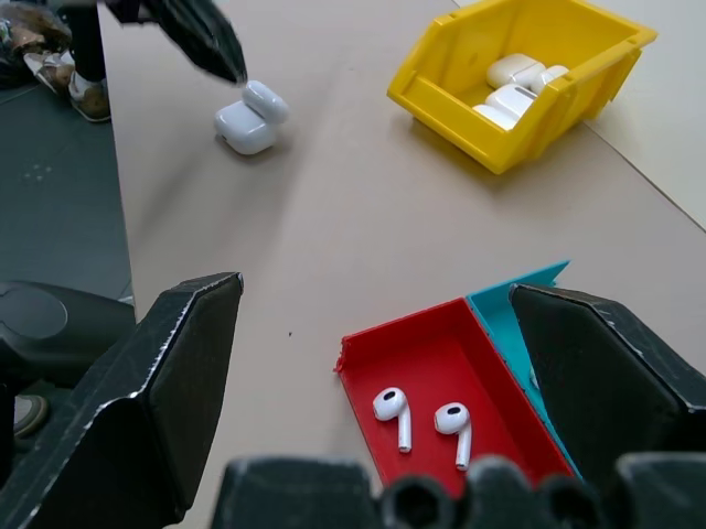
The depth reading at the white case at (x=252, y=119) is 32 cm.
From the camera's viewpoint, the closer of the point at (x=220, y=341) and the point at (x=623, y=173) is the point at (x=220, y=341).
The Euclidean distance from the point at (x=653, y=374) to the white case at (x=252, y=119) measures 31 cm.
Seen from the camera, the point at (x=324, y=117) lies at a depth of 36 cm.
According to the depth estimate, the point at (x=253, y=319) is 25 cm from the camera.
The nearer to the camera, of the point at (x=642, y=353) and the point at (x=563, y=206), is the point at (x=642, y=353).
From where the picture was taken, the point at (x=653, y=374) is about 6 cm away.
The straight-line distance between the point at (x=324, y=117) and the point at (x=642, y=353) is 33 cm.
